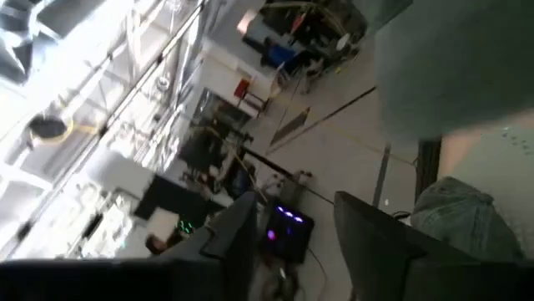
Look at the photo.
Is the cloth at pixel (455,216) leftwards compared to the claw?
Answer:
No.
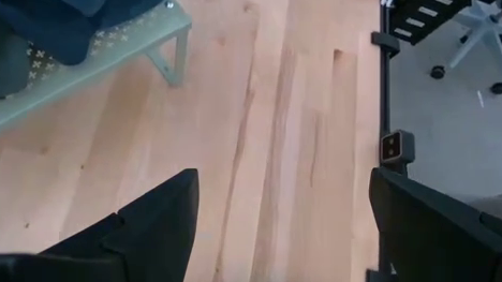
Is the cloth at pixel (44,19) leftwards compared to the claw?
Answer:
Yes.
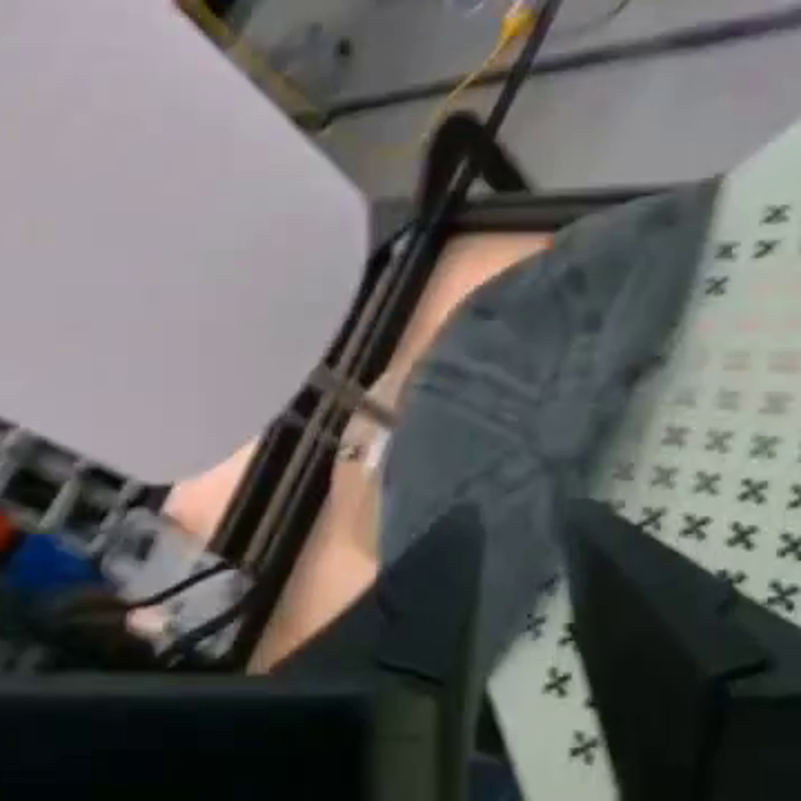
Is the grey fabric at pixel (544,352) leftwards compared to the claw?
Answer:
No.
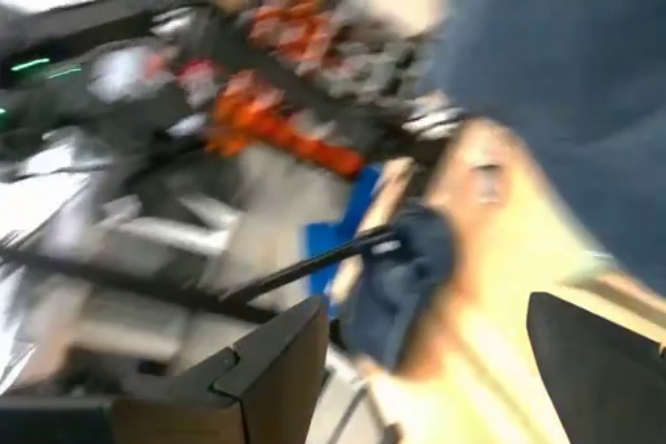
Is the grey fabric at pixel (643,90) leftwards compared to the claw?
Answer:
No.
